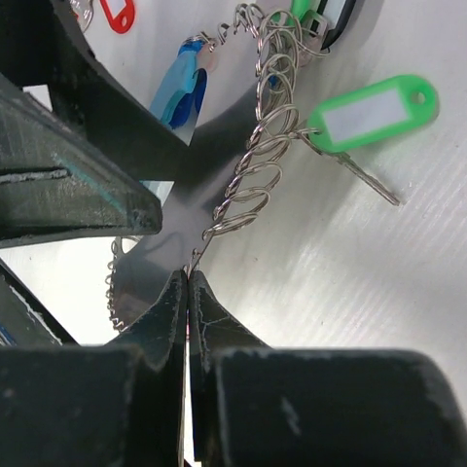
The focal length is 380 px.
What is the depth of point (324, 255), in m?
0.181
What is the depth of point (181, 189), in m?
0.200
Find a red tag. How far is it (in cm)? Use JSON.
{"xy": [121, 21], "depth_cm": 23.8}
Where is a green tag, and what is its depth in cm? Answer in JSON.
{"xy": [389, 107], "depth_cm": 14.6}
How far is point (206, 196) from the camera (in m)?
0.190
